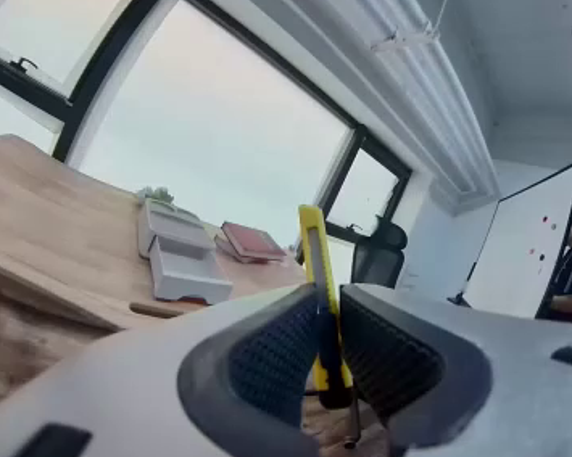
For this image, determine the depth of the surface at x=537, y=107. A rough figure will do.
~1.72 metres
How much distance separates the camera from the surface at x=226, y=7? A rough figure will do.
~0.95 metres
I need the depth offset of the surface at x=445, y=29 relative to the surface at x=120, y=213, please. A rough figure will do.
~0.54 metres
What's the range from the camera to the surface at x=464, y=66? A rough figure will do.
~1.59 metres
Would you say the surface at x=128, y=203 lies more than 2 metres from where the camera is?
No
